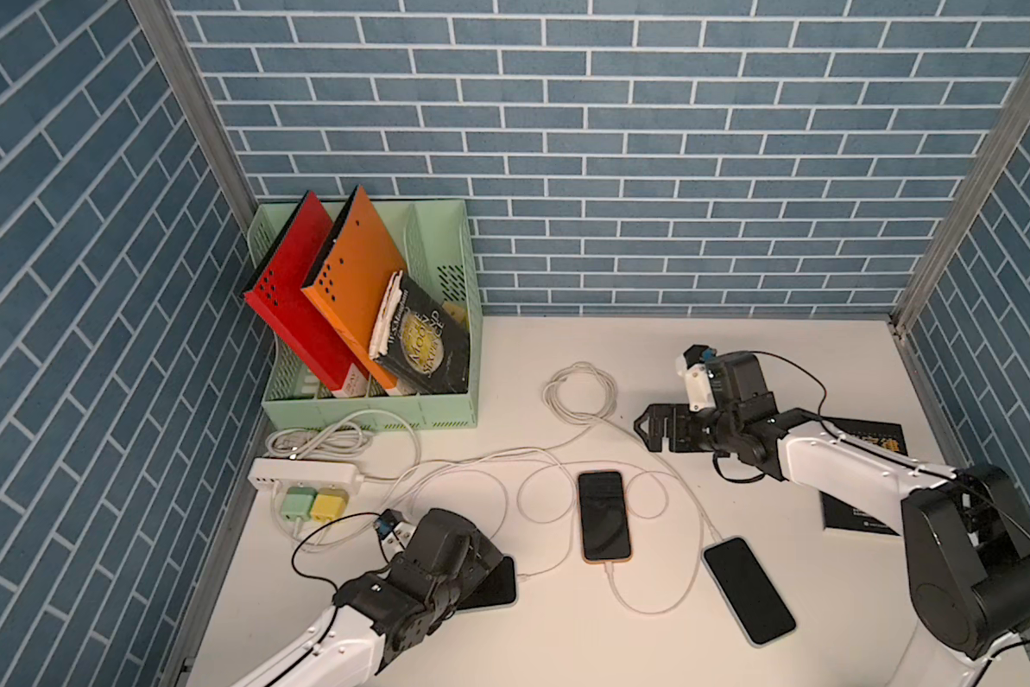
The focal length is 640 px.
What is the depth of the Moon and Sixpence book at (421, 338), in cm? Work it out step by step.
Real size ≈ 16.7 cm
Endpoints: (417, 389), (425, 286)
Size in pixels = √((425 − 417)² + (389 − 286)²) = 103 px
Depth = focal length × real size / size in pixels = 640 × 16.7 / 103 = 103.8 cm
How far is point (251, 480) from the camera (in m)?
0.966
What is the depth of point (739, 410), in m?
0.746
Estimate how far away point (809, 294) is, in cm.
123.7
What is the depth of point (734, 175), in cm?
103.1
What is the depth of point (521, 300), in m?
1.241
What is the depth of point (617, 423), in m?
1.086
